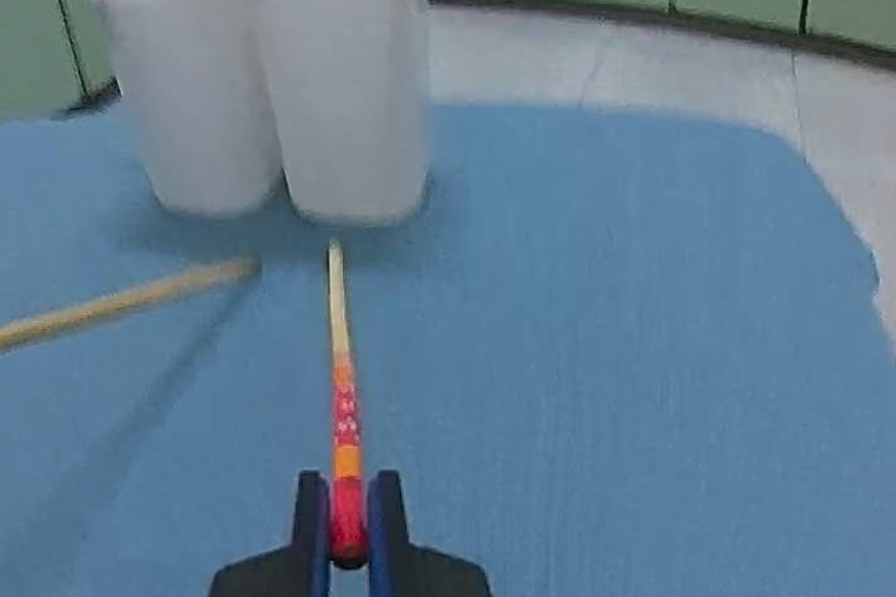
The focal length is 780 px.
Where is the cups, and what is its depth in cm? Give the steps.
Pixel: (351, 89)
Endpoints: (263, 79), (429, 77)
Size in pixels = √((429 - 263)² + (79 - 77)²) = 166 px
Actual size ≈ 7.3 cm
Distance = focal length · actual size / size in pixels = 780 · 7.3 / 166 = 34.3 cm
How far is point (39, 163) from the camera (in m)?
0.466
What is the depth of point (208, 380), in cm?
29.6
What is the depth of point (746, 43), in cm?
176.8
